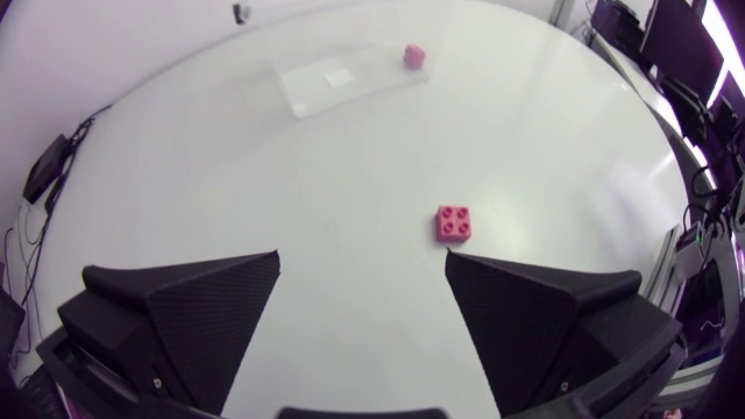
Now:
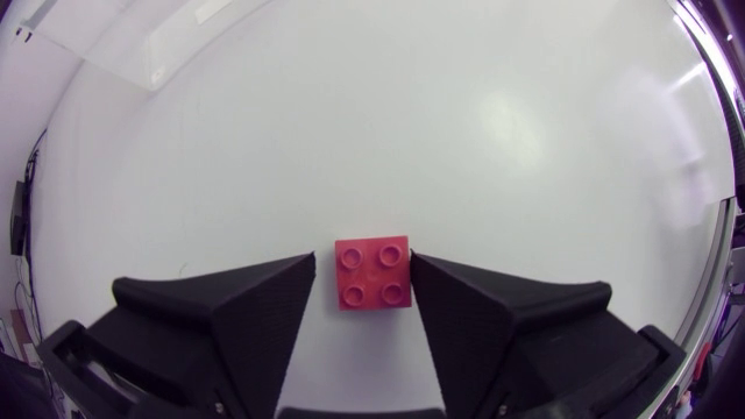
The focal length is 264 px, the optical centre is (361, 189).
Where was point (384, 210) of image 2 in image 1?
[453, 201]
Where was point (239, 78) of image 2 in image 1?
[374, 130]
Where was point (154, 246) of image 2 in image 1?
[303, 207]
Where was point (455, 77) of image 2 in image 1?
[482, 152]
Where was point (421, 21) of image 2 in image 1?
[467, 123]
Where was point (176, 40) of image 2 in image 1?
[312, 90]
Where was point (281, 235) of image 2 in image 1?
[404, 207]
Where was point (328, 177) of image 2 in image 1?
[428, 185]
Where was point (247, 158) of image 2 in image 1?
[384, 170]
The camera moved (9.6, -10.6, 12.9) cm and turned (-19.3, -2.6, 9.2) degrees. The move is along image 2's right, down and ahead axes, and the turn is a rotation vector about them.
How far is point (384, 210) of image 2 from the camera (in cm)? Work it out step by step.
Match in image 1: (453, 201)
Lens distortion: small
Without the rotation = (453, 201) rotated by (19.3, 2.6, -9.2) degrees = (465, 92)
Shift in y = 92 - 210 = -118 px
Pixels from centre = 92 - 189 = -97 px
Depth = (focal length × move down - pixels from centre × move ahead) / shift = (264 × (-10.6) - (-97) × 12.9) / (-118) = (-2798.4 - (-1251.3)) / (-118) = -1547.1 / (-118) = 13.1 cm
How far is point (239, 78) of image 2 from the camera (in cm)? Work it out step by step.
Match in image 1: (374, 130)
Lens distortion: too large to triangulate
Depth ≈ 16.1 cm
